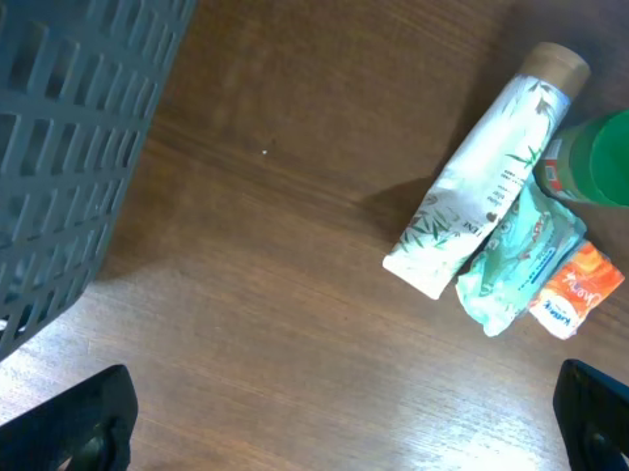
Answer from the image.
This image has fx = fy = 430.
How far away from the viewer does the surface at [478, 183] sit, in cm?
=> 32.1 cm
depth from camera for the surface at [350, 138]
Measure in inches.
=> 13.9 in
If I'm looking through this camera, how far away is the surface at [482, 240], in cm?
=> 32.4 cm
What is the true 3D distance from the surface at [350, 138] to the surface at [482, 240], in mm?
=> 135 mm
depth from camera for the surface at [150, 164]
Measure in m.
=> 0.363 m
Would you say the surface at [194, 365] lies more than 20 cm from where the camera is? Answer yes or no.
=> Yes
